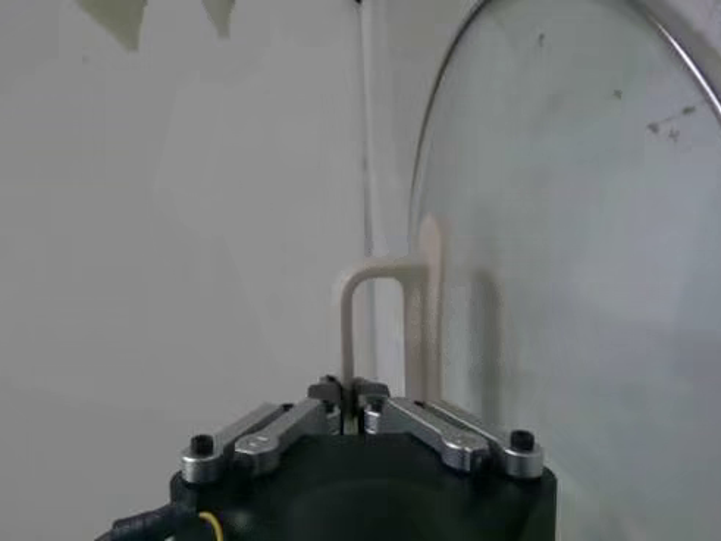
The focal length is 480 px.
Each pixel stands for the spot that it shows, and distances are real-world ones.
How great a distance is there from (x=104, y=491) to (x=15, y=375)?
0.178 meters

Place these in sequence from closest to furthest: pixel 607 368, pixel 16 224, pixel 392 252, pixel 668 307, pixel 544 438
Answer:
pixel 668 307, pixel 607 368, pixel 544 438, pixel 392 252, pixel 16 224

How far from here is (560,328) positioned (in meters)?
0.164

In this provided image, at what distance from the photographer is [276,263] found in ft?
1.856

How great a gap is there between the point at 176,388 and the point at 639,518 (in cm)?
53.0

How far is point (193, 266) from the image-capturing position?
1.820 feet

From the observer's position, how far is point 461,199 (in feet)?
0.807

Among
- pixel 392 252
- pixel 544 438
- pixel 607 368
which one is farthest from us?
pixel 392 252

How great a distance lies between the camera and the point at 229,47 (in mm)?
538

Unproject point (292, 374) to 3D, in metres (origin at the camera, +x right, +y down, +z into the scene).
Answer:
(-0.083, 0.125, 0.579)

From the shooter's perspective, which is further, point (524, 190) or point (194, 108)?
point (194, 108)

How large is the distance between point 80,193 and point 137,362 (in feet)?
0.684

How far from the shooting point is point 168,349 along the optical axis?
55.9 cm

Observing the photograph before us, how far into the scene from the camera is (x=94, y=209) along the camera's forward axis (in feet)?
1.758

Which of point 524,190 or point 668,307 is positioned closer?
point 668,307

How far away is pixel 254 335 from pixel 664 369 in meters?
0.495

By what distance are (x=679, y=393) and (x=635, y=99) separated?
0.071 meters

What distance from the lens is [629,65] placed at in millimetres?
125

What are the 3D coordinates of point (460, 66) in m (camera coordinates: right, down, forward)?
(0.047, -0.097, 0.235)

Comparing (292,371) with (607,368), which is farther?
(292,371)

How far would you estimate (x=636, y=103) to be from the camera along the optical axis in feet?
0.405

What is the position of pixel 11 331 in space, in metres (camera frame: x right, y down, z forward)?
(-0.416, 0.072, 0.537)
